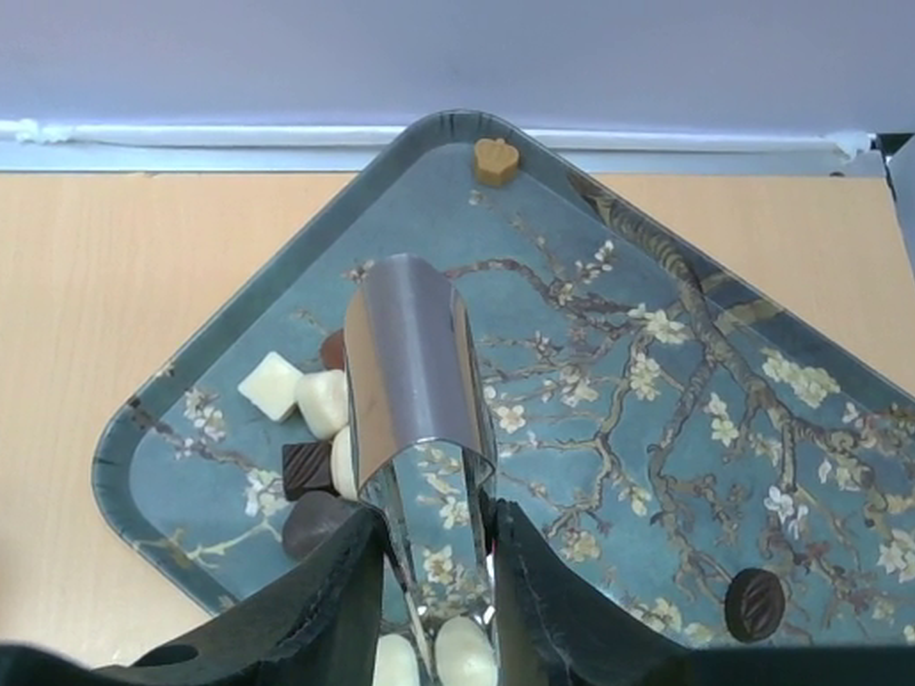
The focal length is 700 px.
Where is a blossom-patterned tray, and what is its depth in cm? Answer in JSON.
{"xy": [692, 439], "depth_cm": 36.7}
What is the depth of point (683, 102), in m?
0.425
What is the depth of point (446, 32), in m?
0.371
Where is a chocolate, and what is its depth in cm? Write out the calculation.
Position in the image: (754, 599)
Opposite edges: (724, 606), (784, 606)
Size in pixels = 784 - 724 = 60 px
Real size ≈ 2.7 cm
Depth = focal length * real size / size in pixels = 700 * 2.7 / 60 = 31.5 cm
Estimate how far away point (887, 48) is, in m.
0.393
